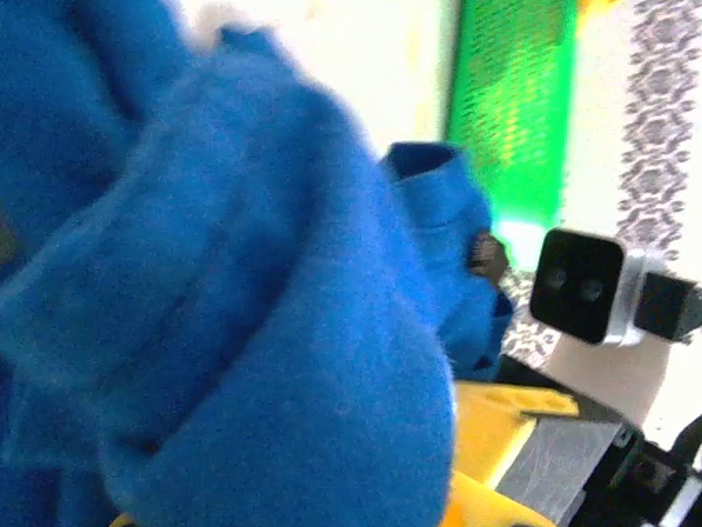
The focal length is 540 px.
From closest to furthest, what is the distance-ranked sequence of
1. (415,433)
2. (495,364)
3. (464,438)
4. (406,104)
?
1. (415,433)
2. (464,438)
3. (495,364)
4. (406,104)

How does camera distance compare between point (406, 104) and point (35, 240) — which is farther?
point (406, 104)

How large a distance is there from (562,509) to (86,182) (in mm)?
161

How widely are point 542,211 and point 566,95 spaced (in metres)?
0.092

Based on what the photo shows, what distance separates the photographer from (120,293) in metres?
0.069

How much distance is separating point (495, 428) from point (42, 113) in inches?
5.32

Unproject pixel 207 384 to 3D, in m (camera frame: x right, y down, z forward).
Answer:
(-0.018, 0.015, 0.069)

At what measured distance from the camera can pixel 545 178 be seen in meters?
0.417

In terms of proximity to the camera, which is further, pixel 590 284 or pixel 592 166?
pixel 592 166

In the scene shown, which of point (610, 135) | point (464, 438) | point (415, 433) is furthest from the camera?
point (610, 135)

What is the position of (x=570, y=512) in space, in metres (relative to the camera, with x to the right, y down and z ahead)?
(0.073, 0.083, 0.182)

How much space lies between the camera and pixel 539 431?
0.155 m

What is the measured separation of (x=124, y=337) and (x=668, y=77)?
759mm

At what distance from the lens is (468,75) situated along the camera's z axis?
1.562 ft

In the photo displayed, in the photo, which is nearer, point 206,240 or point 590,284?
point 206,240

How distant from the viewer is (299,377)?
64 millimetres

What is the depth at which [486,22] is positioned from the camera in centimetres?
47.5

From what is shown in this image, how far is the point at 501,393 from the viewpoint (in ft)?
0.564

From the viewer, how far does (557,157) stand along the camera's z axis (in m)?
0.418

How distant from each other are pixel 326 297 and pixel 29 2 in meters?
0.080

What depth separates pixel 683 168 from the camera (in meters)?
0.662

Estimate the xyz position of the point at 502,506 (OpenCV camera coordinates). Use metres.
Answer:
(0.019, 0.031, 0.069)
